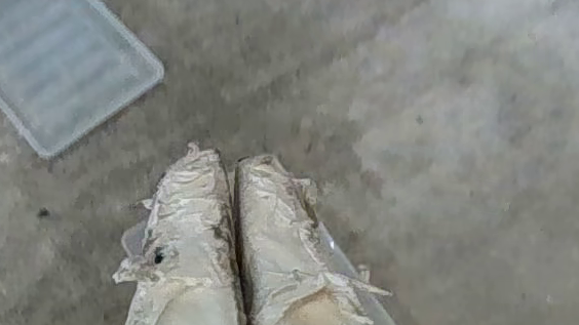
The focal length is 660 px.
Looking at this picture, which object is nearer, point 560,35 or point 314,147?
point 314,147

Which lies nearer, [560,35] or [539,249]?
[539,249]

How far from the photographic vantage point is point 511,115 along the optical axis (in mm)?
837

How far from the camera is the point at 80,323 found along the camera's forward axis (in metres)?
0.66

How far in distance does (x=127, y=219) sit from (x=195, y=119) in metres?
0.15

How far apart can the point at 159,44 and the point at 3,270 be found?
34.0 centimetres

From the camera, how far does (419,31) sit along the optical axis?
88.0 centimetres

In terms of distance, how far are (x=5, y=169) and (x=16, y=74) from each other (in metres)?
0.13

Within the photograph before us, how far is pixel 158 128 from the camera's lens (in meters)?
0.78

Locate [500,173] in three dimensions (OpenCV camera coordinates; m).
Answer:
(0.231, 0.016, 0.799)

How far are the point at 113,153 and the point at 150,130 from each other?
5.2cm

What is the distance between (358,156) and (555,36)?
0.31 meters

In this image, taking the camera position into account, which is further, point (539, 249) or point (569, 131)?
point (569, 131)

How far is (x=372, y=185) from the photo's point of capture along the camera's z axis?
0.77 m

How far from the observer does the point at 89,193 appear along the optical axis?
28.71 inches

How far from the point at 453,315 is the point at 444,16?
1.264 ft

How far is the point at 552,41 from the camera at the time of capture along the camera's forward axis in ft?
2.93

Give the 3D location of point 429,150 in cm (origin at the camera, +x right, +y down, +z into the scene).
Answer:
(15.5, -1.1, 80.2)

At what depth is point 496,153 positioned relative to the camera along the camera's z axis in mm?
811

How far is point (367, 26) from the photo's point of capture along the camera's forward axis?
876 mm

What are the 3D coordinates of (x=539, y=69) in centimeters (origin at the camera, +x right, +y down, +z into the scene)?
(29.3, -10.9, 87.1)
